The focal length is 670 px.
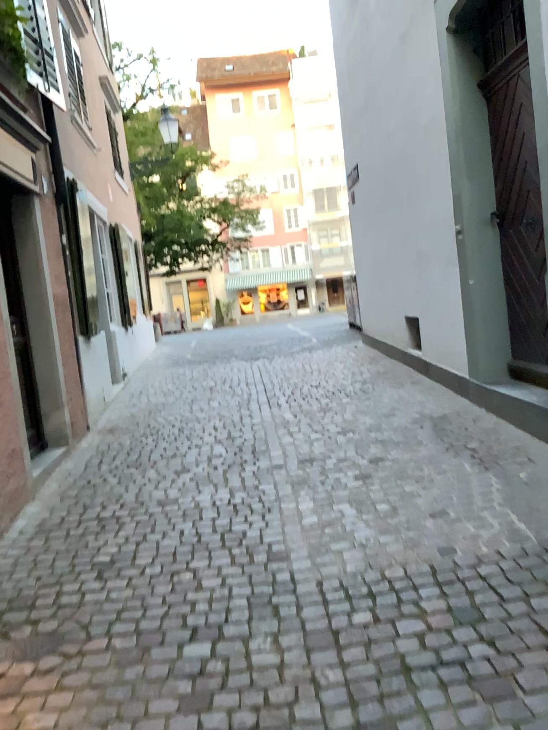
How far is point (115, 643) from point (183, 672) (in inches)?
13.5

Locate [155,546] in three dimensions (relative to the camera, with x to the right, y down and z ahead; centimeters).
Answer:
(-58, 89, 332)

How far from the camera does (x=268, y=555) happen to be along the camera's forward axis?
3100 mm

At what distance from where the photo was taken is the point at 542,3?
11.2ft

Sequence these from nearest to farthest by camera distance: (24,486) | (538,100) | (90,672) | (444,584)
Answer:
1. (90,672)
2. (444,584)
3. (538,100)
4. (24,486)

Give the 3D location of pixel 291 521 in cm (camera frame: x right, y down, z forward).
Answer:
(9, 80, 348)

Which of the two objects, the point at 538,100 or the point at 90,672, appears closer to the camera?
the point at 90,672

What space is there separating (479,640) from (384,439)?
2.44 m

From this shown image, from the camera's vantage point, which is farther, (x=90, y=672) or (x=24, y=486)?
(x=24, y=486)

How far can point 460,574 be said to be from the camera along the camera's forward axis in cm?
268

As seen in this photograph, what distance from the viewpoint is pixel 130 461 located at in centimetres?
494

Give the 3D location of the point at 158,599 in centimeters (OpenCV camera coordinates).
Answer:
(-47, 96, 277)

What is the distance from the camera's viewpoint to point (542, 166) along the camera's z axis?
11.7 ft

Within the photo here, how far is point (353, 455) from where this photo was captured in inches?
175

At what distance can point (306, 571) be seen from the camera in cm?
290

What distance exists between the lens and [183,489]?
13.7 ft

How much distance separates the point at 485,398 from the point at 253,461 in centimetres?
177

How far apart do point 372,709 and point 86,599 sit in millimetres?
1346

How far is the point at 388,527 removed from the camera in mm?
3226

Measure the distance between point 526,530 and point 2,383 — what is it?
2.86 m

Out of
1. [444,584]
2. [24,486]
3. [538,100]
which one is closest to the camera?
[444,584]

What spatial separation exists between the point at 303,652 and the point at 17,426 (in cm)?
249
